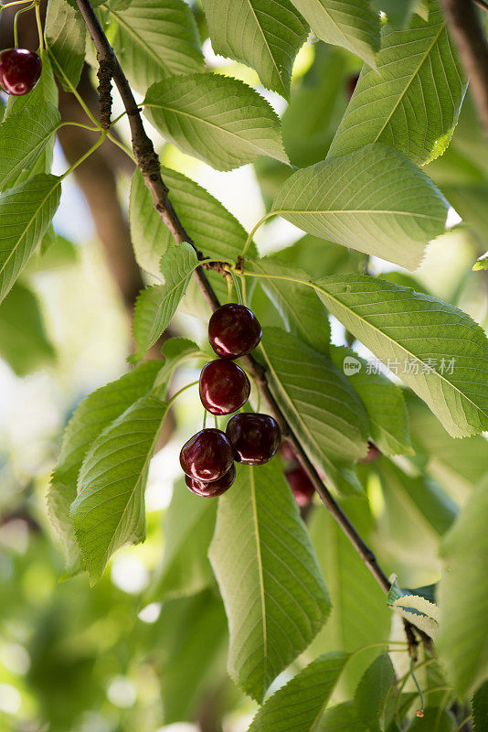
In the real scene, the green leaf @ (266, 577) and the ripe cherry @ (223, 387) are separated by 11 centimetres, point to point.
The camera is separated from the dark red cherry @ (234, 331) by 40 centimetres.
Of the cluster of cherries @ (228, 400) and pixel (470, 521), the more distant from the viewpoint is the cluster of cherries @ (228, 400).
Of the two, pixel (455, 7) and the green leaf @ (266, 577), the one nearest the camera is pixel (455, 7).
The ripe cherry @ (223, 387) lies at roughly 41 centimetres from the camera.
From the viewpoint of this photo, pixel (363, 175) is 38 centimetres away.
